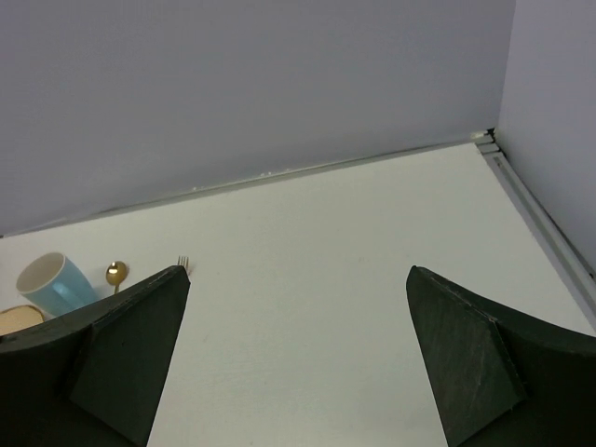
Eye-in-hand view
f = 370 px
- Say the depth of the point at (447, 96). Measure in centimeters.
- It's roughly 66.2 cm from the lens.
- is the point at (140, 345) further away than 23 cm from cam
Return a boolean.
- false
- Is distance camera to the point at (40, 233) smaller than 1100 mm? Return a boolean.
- true
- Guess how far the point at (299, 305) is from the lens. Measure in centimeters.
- Its depth is about 52.0 cm.
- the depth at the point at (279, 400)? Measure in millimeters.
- Close to 430 mm.
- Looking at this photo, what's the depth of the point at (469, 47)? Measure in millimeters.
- Roughly 602 mm.
